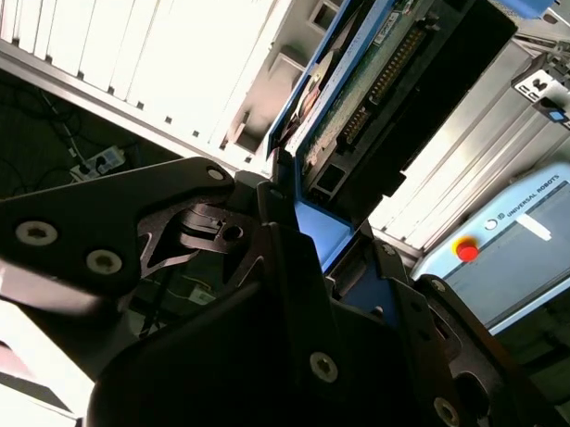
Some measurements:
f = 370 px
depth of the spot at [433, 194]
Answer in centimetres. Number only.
54.6

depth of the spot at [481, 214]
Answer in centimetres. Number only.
52.1

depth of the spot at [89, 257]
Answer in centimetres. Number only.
6.8

